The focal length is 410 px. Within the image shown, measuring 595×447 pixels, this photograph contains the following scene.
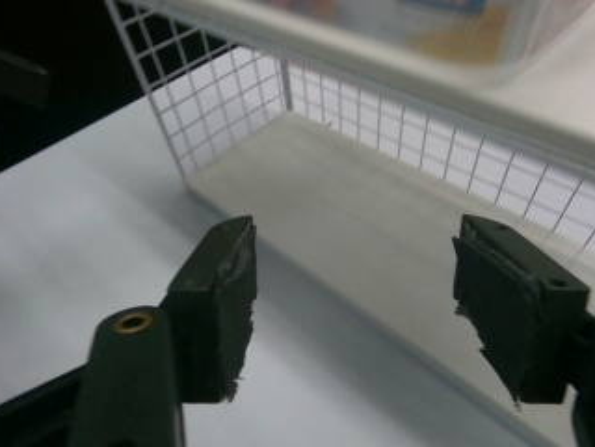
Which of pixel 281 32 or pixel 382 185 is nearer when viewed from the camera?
pixel 281 32

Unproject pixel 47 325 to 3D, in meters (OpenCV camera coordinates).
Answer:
(-0.200, 0.081, 0.335)

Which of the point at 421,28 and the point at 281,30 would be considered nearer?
the point at 421,28

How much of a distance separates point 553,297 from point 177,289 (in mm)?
64

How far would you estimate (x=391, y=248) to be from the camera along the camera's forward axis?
0.322 meters

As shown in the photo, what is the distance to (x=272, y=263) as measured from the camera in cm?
34.6

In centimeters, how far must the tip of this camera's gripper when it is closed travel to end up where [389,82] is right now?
7.7

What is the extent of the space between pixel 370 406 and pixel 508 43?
8.83 inches

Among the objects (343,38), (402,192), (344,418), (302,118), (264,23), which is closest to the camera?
(343,38)

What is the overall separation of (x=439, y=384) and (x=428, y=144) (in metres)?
0.243

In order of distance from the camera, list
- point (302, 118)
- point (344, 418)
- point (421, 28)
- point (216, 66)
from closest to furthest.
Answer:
point (421, 28) → point (344, 418) → point (302, 118) → point (216, 66)

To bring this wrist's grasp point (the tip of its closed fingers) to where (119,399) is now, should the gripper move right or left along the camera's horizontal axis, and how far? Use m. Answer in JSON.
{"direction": "left", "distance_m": 0.039}

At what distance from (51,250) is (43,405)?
1.233 feet

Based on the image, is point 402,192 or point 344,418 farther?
point 402,192

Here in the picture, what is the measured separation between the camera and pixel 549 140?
12.1cm

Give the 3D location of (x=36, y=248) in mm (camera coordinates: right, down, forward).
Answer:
(-243, 23, 391)

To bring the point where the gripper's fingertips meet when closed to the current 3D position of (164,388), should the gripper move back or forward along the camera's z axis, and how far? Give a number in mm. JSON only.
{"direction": "back", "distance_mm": 58}

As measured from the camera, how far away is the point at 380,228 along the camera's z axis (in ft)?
1.110

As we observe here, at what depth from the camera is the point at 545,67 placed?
0.451 ft

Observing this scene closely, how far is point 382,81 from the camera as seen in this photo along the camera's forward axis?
0.157 metres

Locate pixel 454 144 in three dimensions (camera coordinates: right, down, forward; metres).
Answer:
(0.163, -0.082, 0.409)

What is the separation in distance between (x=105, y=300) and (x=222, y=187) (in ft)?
0.465

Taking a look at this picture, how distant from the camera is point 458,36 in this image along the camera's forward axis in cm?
12.8

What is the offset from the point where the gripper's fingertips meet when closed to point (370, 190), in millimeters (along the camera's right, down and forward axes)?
(52, -36, 256)

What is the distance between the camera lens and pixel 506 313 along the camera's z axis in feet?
0.253

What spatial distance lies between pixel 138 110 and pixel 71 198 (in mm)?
157

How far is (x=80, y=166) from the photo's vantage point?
1.532ft
